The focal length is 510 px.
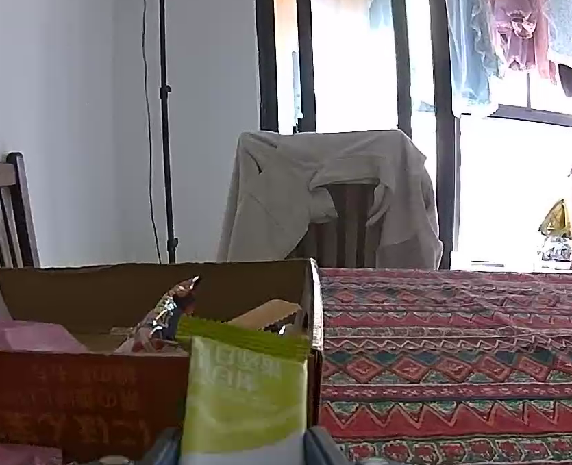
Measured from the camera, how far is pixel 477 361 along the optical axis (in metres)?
0.39

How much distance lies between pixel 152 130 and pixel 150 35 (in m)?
0.37

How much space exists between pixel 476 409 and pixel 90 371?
0.802 ft

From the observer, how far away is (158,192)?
189.1cm

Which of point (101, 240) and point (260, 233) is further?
point (101, 240)

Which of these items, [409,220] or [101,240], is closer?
[409,220]

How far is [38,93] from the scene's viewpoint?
1355 millimetres

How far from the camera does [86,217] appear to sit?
1693mm

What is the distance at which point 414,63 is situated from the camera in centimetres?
207.5

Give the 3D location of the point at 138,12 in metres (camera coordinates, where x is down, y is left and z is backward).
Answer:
(-0.923, 0.573, -1.896)

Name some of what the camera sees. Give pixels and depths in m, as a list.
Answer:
- green-and-white snack packet (242, 413): 0.132 m
- grey garment (331, 195): 1.257 m
- orange cardboard box (23, 400): 0.235 m
- patterned cloth (550, 373): 0.359 m

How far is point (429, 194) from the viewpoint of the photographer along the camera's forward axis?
1199mm

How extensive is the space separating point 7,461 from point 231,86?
191.3cm

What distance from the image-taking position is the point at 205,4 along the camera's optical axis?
1925 millimetres

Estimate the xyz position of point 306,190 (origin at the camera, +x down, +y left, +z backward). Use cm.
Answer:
(-10.5, -5.1, -125.8)

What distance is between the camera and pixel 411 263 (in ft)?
3.96

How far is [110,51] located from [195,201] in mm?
719

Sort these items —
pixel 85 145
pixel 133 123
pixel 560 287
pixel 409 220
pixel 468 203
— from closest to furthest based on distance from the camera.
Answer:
pixel 560 287 < pixel 409 220 < pixel 85 145 < pixel 133 123 < pixel 468 203
